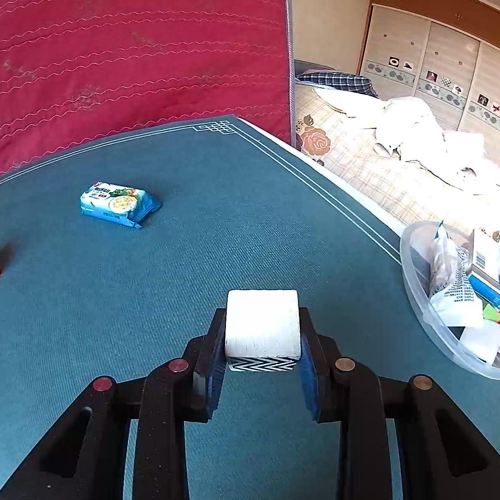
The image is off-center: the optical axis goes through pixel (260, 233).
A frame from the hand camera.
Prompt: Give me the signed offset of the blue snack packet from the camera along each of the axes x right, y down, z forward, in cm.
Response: (-14.7, -4.6, 24.1)

